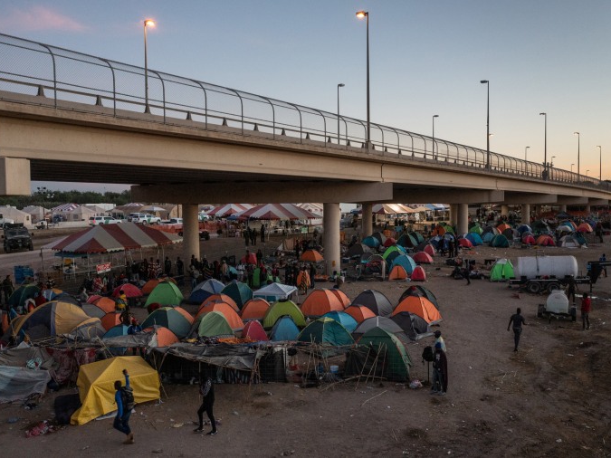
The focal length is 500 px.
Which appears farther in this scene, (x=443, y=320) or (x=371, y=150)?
(x=371, y=150)

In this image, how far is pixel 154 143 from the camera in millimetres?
16428

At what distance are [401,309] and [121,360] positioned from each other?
892cm

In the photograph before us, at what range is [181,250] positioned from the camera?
45.2m

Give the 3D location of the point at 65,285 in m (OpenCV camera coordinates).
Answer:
(-12.37, 2.92, 26.06)

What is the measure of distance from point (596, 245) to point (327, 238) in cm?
2665

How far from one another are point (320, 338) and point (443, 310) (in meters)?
7.46

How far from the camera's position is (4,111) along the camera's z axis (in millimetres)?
12084

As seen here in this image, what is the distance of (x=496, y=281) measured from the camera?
967 inches

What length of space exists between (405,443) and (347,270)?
840 inches

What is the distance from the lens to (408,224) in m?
66.9

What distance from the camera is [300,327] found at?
15.6 meters

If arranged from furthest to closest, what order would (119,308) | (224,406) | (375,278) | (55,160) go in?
(375,278)
(119,308)
(55,160)
(224,406)

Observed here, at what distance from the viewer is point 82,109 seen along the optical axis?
45.9ft

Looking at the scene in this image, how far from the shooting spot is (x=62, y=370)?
39.1 ft

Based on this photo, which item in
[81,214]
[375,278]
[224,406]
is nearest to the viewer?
[224,406]

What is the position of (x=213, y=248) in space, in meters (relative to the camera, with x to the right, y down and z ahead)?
(-8.29, 1.75, 45.03)

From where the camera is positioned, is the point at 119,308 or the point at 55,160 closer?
the point at 55,160

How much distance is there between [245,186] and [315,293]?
521 inches

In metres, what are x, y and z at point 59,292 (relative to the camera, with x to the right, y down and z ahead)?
(-9.07, 2.35, 18.64)

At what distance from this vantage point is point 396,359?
11655 mm

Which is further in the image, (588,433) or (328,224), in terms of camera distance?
(328,224)

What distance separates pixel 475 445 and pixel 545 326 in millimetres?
9077
